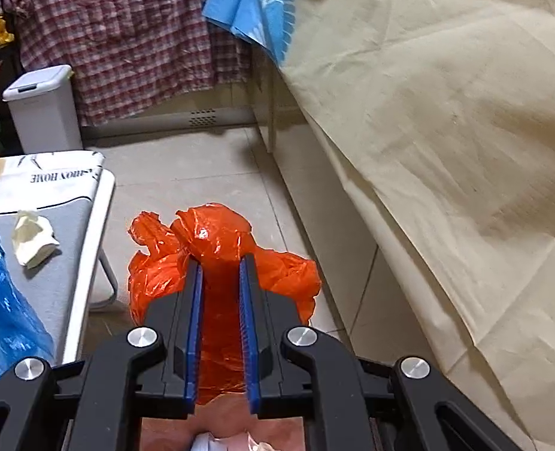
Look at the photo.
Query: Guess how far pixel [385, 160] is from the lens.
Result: about 25.9 centimetres
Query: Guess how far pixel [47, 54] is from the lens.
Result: about 95.7 centimetres
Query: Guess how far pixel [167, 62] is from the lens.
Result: about 109.0 centimetres
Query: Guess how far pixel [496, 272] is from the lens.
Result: about 15.7 centimetres
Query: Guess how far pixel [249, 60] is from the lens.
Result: about 110.4 centimetres
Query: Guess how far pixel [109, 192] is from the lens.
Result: about 47.6 centimetres
